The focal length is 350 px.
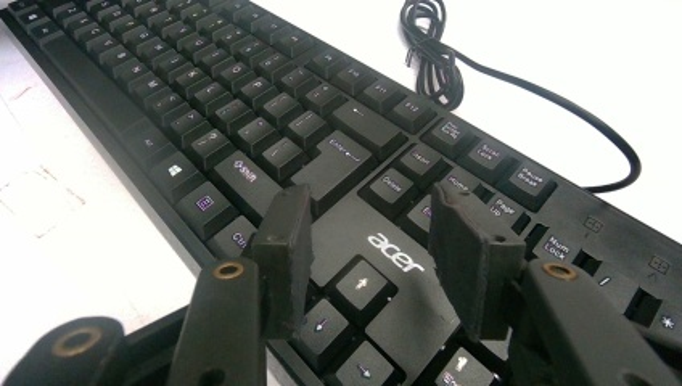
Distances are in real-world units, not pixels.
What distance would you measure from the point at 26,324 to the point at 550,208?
0.20 m

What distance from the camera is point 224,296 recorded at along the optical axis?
0.206 ft

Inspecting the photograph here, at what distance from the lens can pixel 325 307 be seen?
0.12m

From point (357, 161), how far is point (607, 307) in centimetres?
10.3

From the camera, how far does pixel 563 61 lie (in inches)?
8.79

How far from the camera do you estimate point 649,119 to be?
0.19 metres

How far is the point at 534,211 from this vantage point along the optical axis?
135 mm

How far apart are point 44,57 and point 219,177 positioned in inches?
6.36

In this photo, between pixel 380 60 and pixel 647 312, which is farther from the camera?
pixel 380 60

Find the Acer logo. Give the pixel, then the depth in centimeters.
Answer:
(394, 250), 12.8 centimeters

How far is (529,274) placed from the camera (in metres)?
0.07

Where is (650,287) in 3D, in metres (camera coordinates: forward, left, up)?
(0.116, -0.104, -0.032)

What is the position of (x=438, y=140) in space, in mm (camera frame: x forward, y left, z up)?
(153, -43, 23)

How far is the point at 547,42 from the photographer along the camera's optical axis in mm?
236

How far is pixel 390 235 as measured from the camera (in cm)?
13.2

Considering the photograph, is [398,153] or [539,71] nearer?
[398,153]

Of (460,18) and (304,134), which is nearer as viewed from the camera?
(304,134)

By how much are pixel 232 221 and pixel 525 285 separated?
0.10m
